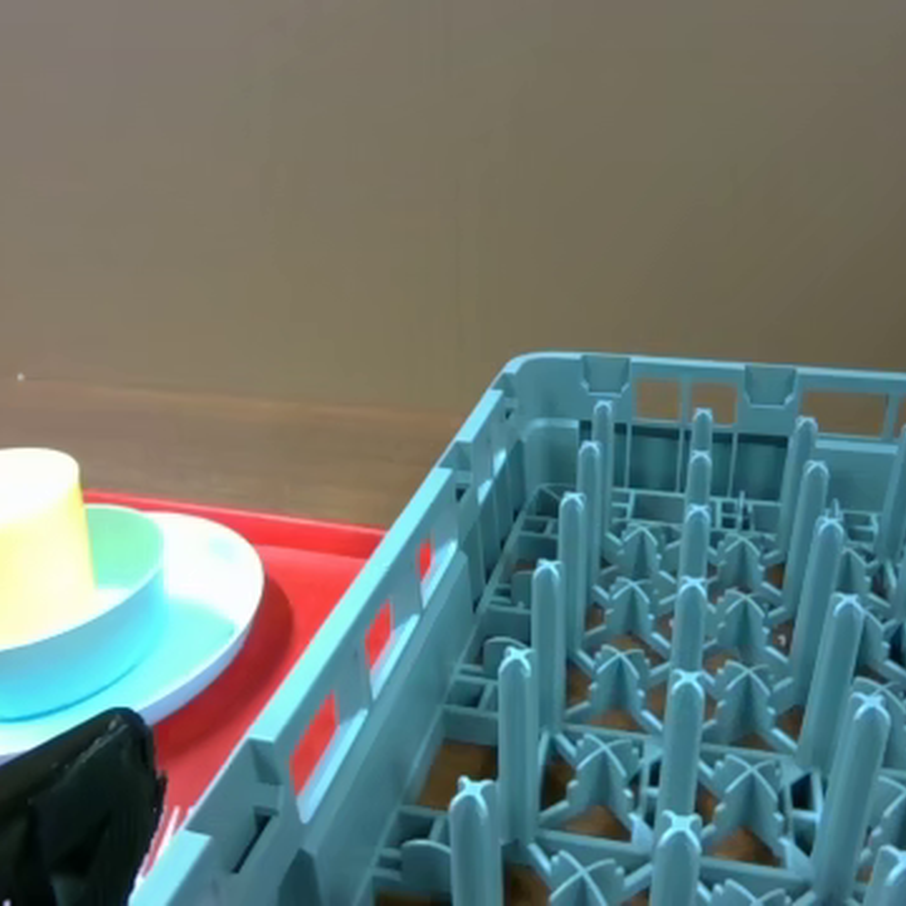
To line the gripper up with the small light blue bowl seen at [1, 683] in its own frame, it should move 0.21 m left and 0.14 m down.
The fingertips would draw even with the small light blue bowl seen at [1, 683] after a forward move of 0.18 m.
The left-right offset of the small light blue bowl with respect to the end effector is 0.21 m left.
